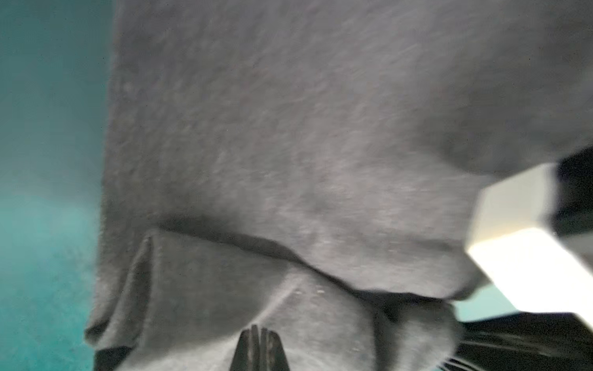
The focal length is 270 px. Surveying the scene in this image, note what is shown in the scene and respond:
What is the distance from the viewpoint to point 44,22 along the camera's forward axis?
0.07 metres

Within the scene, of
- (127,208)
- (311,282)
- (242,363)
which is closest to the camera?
(242,363)

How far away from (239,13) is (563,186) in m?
0.11

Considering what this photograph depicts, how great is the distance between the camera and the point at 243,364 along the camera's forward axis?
73 millimetres

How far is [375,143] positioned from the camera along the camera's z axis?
10.7 centimetres

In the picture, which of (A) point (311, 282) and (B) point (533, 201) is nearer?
(B) point (533, 201)

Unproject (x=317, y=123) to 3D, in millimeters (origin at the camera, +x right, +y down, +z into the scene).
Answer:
(7, -21, 101)

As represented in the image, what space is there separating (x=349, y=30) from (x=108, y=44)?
75 millimetres

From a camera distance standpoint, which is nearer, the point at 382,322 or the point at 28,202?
the point at 28,202

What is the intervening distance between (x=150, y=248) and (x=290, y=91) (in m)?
0.08

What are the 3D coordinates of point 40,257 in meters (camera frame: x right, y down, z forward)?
(-0.100, 0.026, 0.091)

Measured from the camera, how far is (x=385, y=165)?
0.364 feet

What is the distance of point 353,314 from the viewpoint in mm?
133

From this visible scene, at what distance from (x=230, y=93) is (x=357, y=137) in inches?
1.95

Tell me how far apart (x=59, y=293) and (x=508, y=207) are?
0.17 metres

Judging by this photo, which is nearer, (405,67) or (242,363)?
(242,363)

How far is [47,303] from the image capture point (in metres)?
0.10

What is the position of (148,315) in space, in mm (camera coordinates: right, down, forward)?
(-60, 49, 97)

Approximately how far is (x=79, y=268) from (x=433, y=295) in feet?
0.57

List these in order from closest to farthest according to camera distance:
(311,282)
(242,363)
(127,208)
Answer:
1. (242,363)
2. (127,208)
3. (311,282)

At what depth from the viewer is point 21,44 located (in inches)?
2.70

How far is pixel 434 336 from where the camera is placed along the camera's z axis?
141mm

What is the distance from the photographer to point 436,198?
12.1cm
